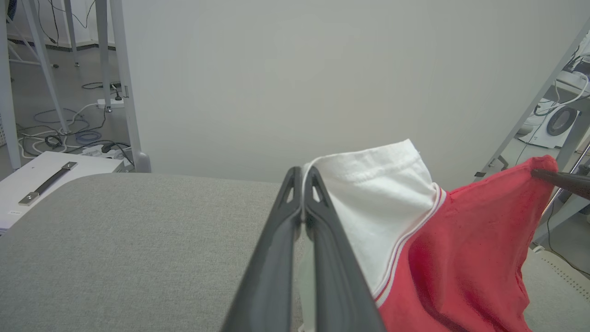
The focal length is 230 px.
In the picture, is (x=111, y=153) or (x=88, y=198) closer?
(x=88, y=198)

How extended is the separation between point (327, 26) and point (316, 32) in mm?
28

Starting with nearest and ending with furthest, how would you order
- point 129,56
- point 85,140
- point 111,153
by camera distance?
1. point 129,56
2. point 111,153
3. point 85,140

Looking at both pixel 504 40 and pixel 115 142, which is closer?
pixel 504 40

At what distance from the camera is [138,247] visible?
1.072 feet

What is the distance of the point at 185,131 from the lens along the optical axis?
2.224 feet

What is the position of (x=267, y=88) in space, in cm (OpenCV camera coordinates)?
(-7.2, -19.2, 61.6)

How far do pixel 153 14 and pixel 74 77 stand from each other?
6.352ft

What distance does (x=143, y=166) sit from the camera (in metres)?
0.740

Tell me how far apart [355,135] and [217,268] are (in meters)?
0.539

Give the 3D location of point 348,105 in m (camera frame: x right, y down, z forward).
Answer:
(0.158, -0.153, 0.650)

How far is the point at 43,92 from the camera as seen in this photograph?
141.3cm

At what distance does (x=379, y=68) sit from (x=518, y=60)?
15.48 inches

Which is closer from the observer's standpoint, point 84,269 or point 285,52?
point 84,269

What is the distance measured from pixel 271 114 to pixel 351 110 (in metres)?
0.237

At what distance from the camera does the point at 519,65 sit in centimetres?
59.5

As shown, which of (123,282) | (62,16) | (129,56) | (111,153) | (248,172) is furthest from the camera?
(62,16)

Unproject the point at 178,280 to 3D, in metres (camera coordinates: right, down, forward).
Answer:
(-0.158, 0.166, 0.300)

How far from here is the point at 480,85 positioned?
62.6cm

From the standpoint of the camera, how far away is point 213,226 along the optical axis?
0.385 meters

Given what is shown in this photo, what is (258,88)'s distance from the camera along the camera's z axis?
616 mm

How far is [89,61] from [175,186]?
259.0 cm

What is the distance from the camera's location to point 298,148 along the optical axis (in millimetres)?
725
